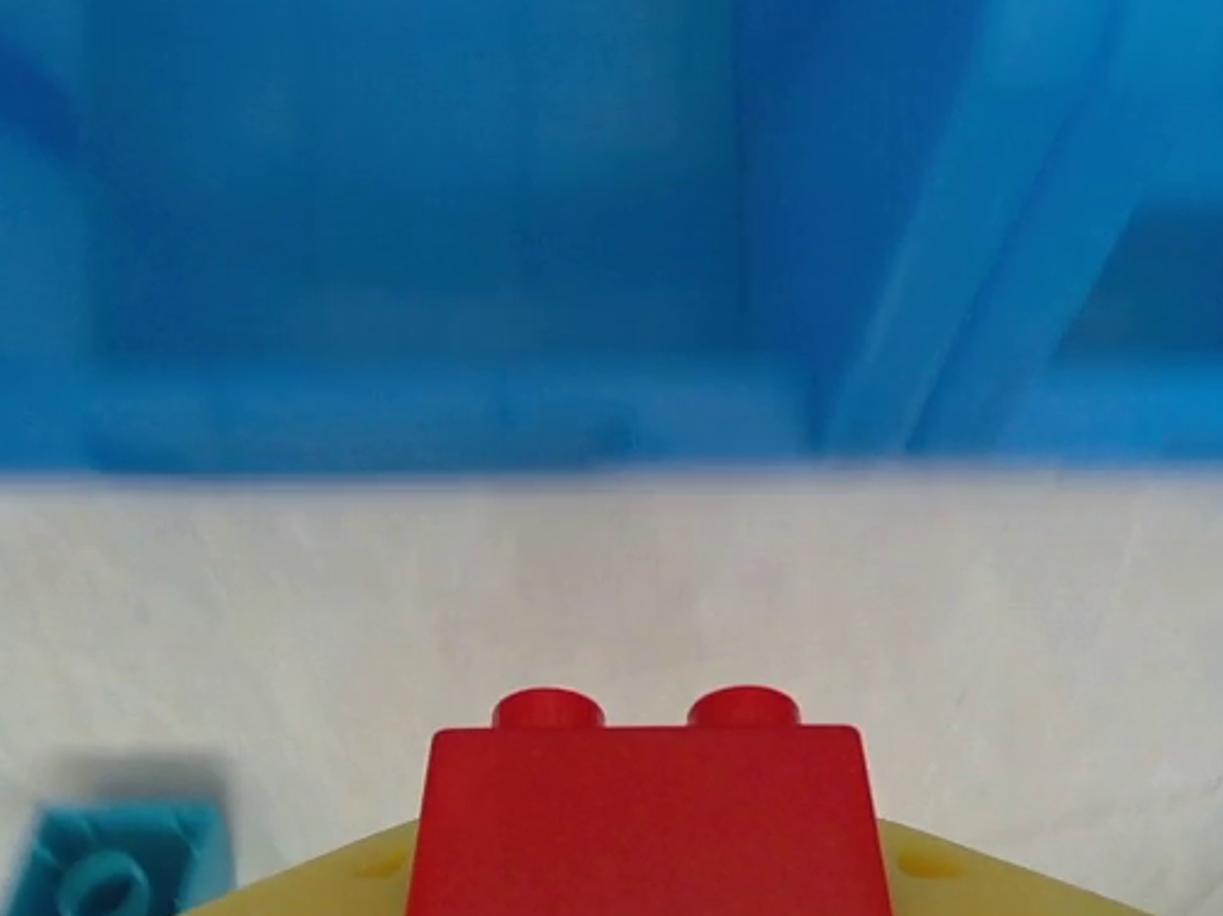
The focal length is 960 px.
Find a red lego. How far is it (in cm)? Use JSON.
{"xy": [651, 912], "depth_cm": 6.1}
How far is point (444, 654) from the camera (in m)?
0.189
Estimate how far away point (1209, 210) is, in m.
0.198
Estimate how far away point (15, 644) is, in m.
0.183
